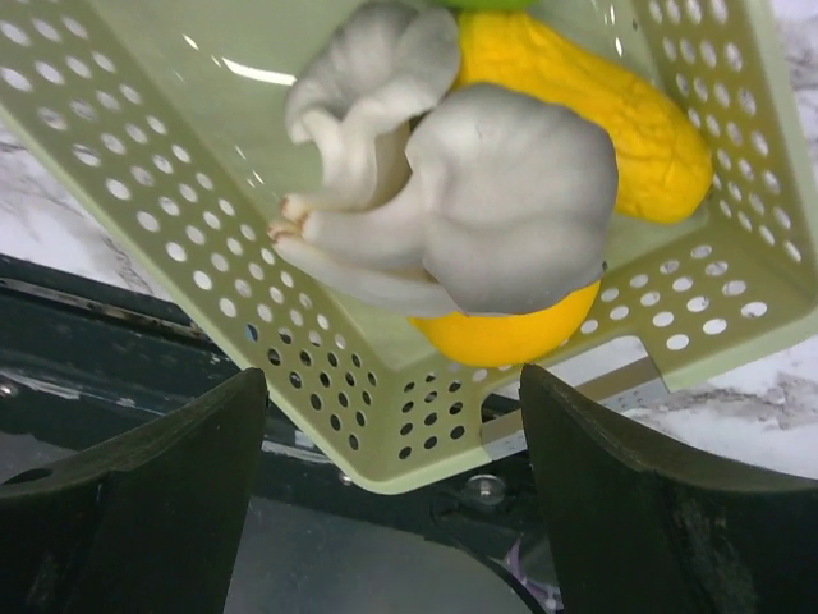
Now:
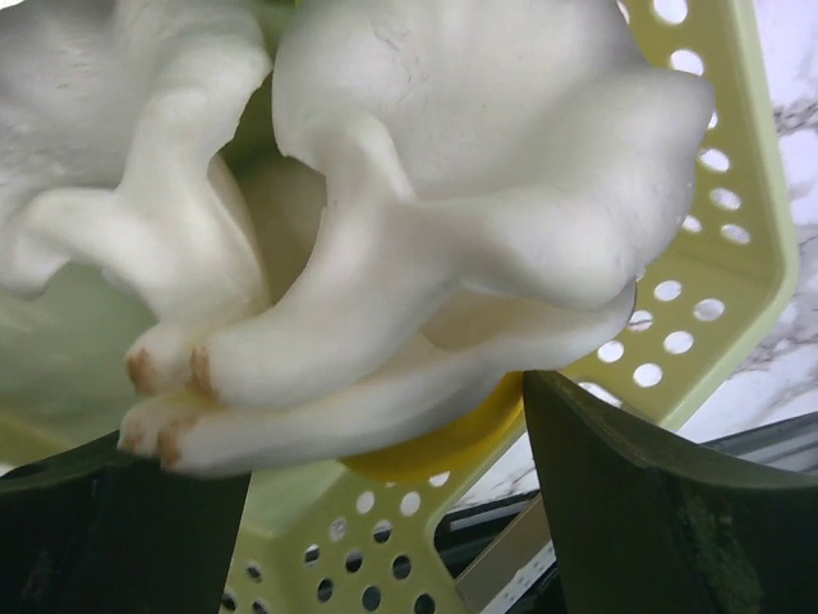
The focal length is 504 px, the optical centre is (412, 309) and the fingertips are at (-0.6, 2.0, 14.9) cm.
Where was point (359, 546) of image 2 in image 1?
[438, 390]
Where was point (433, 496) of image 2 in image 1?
[494, 375]
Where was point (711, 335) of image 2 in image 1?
[743, 327]
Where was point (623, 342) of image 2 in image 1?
[675, 315]
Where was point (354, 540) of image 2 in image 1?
[437, 386]
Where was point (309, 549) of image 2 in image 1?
[409, 382]
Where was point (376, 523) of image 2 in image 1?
[453, 380]
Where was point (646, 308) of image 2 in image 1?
[708, 296]
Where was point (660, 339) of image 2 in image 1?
[703, 320]
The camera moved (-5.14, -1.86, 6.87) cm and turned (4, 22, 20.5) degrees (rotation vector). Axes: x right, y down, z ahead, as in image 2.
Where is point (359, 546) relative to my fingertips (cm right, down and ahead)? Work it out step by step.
Match in image 1: (438, 390)
Lens distortion: small
Without the rotation = (438, 390) rotated by (-4, -22, -20.5) degrees = (277, 451)
Shift in y = 451 - 546 = -95 px
Pixels from centre = 451 - 309 = 142 px
Depth = (focal length * move down - pixels from centre * move ahead) / shift = (504 * (-1.86) - 142 * 6.87) / (-95) = (-937.44 - 975.54) / (-95) = -1912.98 / (-95) = 20.1 cm
Right of the camera = (x - centre x) * depth / focal length = (359 - 412) * 20.1 / 504 = -2.1 cm
Down from the camera = (y - centre y) * depth / focal length = (546 - 309) * 20.1 / 504 = 9.5 cm
From the fingertips = (right, down, depth) - fingertips = (-2.1, 9.5, 20.1) - (-0.6, 2.0, 14.9) = (-1.5, 7.5, 5.2) cm
Between the fingers? no
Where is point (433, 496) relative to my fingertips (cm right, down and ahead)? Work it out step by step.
Match in image 1: (494, 375)
Lens distortion: small
Without the rotation = (494, 375) rotated by (-4, -22, -20.5) degrees = (327, 413)
Shift in x = 327 - 433 = -106 px
Pixels from centre = 327 - 412 = -85 px
Depth = (focal length * move right - pixels from centre * move ahead) / shift = (504 * (-5.14) - (-85) * 6.87) / (-106) = (-2590.56 - (-583.95)) / (-106) = -2006.61 / (-106) = 18.9 cm
Right of the camera = (x - centre x) * depth / focal length = (433 - 412) * 18.9 / 504 = 0.8 cm
Down from the camera = (y - centre y) * depth / focal length = (496 - 309) * 18.9 / 504 = 7.0 cm
From the fingertips = (right, down, depth) - fingertips = (0.8, 7.0, 18.9) - (-0.6, 2.0, 14.9) = (1.4, 5.0, 4.0) cm
Between the fingers? no
